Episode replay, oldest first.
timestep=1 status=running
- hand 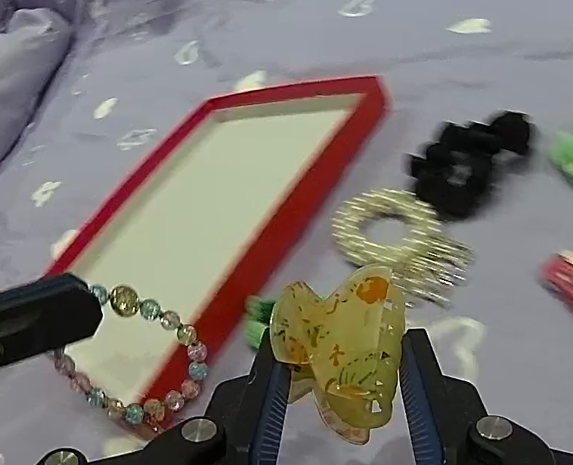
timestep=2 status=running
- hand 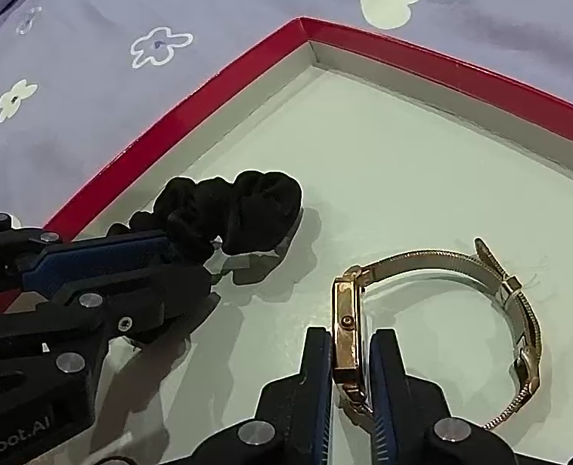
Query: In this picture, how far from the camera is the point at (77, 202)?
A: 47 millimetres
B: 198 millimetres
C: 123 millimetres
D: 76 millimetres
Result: B
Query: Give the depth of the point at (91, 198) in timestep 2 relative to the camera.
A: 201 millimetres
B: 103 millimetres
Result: A
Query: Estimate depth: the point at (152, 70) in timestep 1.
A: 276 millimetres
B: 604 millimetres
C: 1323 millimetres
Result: B
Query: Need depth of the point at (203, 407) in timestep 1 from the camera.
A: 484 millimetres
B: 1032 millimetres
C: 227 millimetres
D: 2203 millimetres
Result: C
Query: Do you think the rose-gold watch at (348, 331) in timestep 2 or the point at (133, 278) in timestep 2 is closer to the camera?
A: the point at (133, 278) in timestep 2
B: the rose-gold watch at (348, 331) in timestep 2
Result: B
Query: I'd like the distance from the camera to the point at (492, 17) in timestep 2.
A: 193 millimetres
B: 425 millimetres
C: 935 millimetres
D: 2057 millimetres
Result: A
